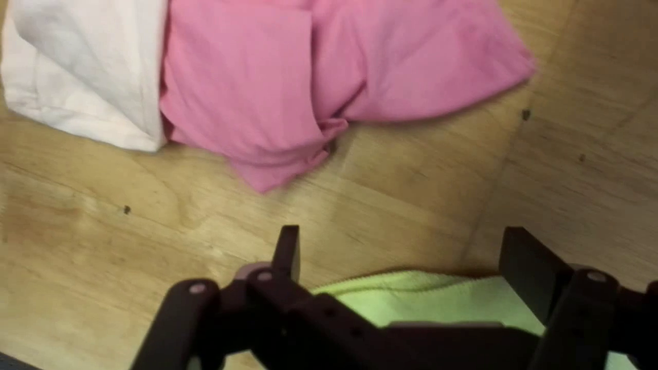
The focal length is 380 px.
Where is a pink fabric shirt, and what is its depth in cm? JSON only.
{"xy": [284, 68], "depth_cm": 18.4}
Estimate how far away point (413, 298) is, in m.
0.242
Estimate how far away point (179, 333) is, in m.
0.089
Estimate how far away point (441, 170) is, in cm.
23.7
